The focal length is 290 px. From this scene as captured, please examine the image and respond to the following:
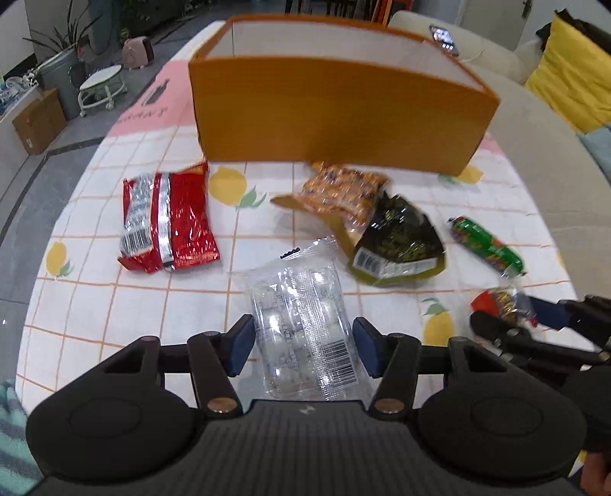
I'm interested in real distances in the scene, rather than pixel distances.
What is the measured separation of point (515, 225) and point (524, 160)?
0.21 m

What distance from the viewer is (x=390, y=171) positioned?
288 millimetres

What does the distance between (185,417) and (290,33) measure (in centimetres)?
43.8

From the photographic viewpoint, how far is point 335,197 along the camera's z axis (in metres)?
0.23

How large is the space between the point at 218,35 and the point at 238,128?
0.14m

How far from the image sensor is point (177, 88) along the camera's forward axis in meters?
0.37

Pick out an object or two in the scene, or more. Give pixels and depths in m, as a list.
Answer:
- dark pouch (399, 240): 0.214 m
- round sweet (500, 301): 0.162 m

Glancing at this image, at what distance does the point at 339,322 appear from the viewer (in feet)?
0.49

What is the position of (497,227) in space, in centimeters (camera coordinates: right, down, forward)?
(20.7, -3.0, 26.0)

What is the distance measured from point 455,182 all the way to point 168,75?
502 mm

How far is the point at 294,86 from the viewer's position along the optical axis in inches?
8.04

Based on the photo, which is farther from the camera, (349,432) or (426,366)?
(426,366)

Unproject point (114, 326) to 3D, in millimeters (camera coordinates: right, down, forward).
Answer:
(-145, 53, 174)

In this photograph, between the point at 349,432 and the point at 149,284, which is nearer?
the point at 349,432

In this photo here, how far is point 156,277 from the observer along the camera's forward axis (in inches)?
7.85

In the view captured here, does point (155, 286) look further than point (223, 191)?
No

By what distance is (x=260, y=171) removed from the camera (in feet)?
0.88

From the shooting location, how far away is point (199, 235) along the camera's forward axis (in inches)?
8.06
